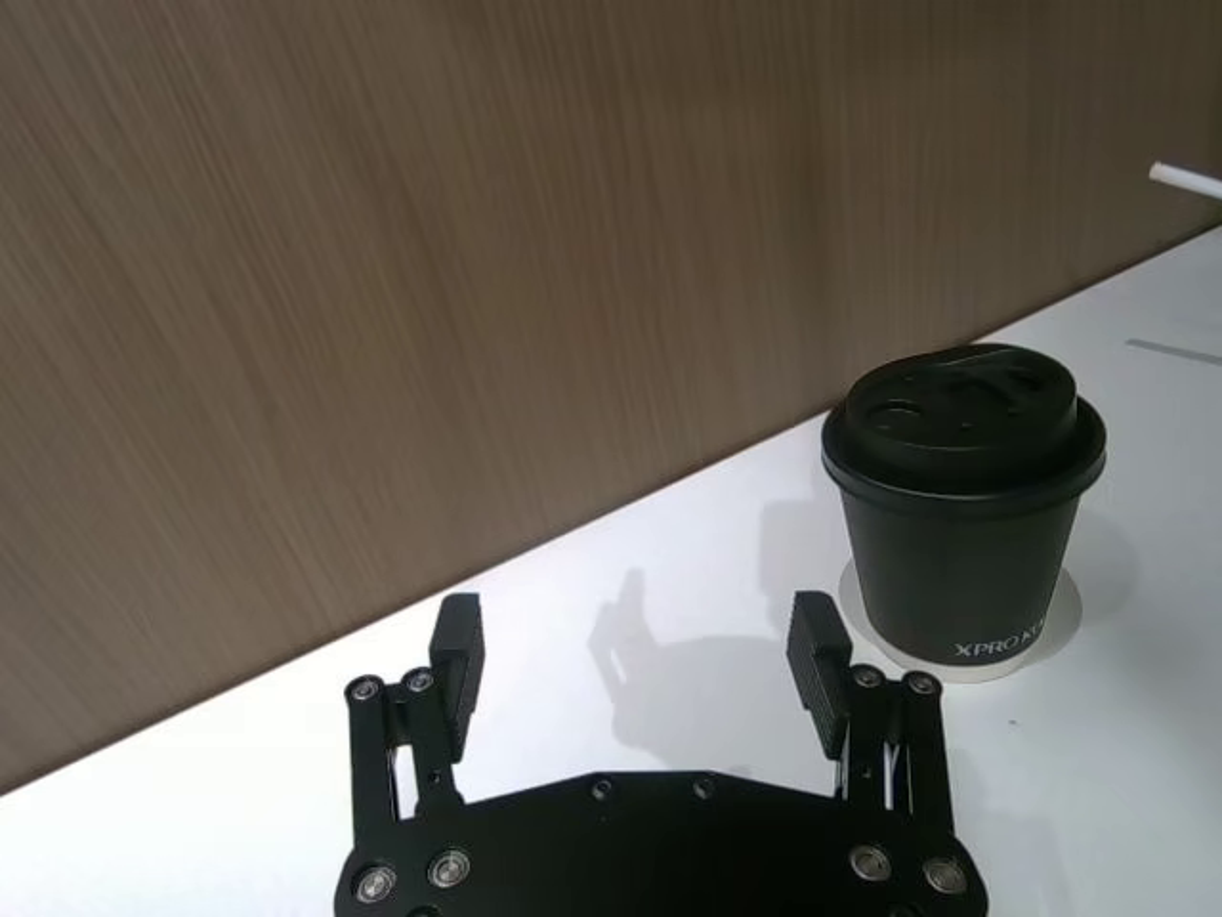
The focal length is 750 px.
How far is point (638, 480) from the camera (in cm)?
44.0
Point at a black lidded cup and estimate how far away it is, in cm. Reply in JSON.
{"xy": [967, 507], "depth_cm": 22.9}
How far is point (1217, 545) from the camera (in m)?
0.316
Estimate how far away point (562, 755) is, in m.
0.296
